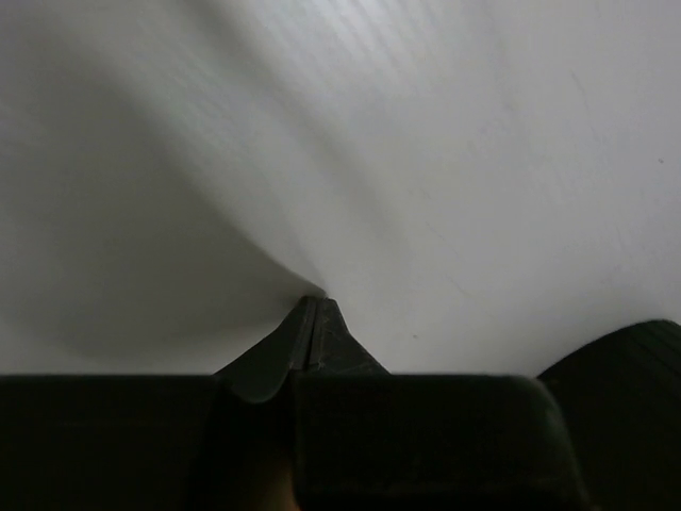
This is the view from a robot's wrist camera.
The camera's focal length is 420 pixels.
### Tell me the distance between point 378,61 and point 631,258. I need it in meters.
Roughly 0.18 meters.

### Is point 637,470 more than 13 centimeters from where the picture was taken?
Yes.

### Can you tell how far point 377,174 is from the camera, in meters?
Its depth is about 0.13 meters.

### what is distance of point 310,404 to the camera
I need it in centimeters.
Close to 3 centimeters.

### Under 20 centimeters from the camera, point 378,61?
Yes.

